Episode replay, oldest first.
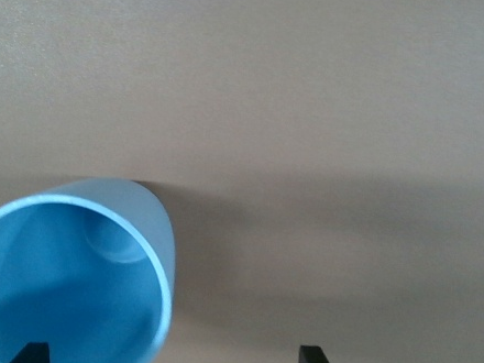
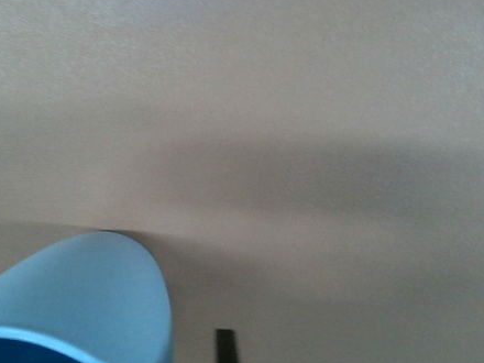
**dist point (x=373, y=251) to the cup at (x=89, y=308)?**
14.1 cm.

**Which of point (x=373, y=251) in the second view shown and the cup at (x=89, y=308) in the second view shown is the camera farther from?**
Point (x=373, y=251) in the second view shown.

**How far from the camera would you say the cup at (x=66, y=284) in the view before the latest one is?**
21.3 cm.

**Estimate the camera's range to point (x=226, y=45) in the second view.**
18.0 cm.

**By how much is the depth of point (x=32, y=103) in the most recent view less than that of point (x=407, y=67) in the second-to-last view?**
6.7 cm.

